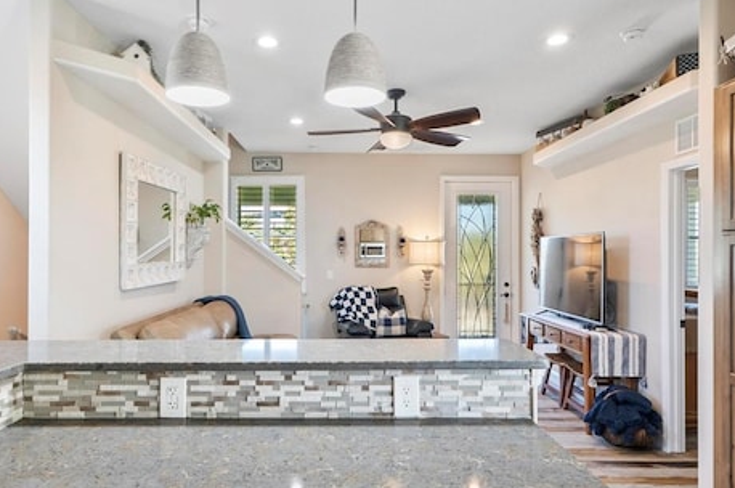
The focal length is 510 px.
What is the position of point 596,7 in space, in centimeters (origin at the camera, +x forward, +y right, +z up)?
(274, 117, 121)

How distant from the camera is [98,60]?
2.55 m

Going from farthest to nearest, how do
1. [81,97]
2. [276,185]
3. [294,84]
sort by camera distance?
[276,185]
[294,84]
[81,97]

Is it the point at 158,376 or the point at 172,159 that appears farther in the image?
the point at 172,159

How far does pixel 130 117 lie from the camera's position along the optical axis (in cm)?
330

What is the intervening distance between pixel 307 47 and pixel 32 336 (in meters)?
2.21

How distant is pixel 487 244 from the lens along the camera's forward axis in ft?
21.5

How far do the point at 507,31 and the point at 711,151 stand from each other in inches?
48.7

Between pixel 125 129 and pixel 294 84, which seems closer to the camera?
pixel 125 129

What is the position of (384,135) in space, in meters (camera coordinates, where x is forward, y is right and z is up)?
(3.97, 0.12, 0.82)

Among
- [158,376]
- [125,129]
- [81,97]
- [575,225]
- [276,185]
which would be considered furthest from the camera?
[276,185]

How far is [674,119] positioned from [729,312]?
1653mm

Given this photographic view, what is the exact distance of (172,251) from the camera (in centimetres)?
400

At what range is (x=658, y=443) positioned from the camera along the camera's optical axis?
144 inches

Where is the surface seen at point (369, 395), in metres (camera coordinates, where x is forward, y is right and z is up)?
(1.49, 0.01, -0.45)

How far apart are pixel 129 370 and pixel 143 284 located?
2.14 metres

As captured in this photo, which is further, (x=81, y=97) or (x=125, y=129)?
(x=125, y=129)

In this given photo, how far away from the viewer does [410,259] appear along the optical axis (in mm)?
6316

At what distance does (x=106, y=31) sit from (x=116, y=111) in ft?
1.47

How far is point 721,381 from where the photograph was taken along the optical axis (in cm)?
249

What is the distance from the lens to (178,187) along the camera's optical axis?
13.7 ft

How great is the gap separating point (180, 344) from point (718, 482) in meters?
2.57

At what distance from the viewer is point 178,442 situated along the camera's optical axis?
1.28 meters
